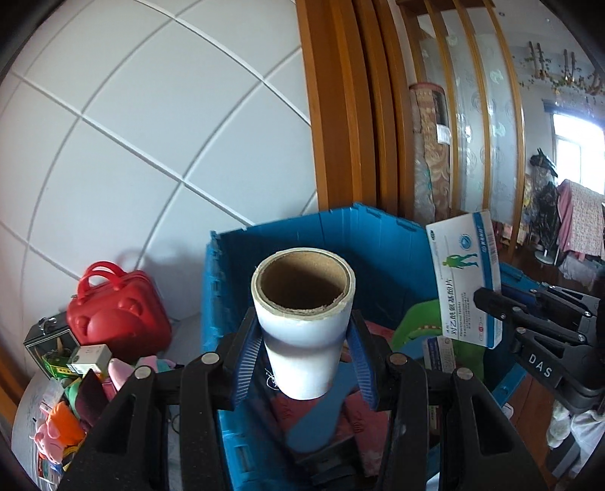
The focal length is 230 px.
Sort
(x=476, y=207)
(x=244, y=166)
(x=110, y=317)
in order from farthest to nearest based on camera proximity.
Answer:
(x=476, y=207) > (x=244, y=166) > (x=110, y=317)

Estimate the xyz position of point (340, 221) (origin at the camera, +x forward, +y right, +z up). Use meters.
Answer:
(0.639, 0.109, 0.096)

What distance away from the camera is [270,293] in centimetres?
11.5

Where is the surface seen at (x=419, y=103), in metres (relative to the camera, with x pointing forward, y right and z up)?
(0.869, 0.586, 0.762)

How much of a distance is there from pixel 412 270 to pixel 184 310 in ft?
2.282

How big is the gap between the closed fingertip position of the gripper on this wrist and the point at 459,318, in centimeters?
15.6

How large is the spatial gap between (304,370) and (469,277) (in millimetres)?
156

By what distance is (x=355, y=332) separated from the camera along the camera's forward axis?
101 mm

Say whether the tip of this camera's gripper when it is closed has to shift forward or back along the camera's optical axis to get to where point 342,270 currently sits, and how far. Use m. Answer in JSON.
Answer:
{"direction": "back", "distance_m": 0.023}

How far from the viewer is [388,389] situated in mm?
67

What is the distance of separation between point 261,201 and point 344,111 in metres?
0.429

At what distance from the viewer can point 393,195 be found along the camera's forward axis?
88.4 centimetres

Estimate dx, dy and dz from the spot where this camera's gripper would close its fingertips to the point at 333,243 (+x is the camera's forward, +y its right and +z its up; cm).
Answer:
(52.0, 8.9, 6.9)

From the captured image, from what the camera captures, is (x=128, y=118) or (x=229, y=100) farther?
(x=229, y=100)

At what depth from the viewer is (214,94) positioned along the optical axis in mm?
543

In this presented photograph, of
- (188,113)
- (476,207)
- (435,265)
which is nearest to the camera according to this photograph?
(435,265)

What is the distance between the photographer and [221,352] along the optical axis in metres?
0.083

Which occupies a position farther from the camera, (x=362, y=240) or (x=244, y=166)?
(x=244, y=166)

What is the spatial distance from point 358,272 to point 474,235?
19.85 inches

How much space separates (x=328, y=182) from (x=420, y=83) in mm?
820

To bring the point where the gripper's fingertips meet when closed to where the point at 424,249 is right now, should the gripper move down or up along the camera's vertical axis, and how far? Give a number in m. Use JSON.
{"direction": "up", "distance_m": 0.047}

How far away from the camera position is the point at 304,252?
0.377ft

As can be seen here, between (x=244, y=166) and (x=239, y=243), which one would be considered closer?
(x=239, y=243)

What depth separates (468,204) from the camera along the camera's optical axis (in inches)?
44.78

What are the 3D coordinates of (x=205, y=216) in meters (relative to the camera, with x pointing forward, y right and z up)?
(0.662, -0.295, 0.119)

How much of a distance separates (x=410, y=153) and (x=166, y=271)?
1053 millimetres

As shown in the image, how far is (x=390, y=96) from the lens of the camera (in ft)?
2.332
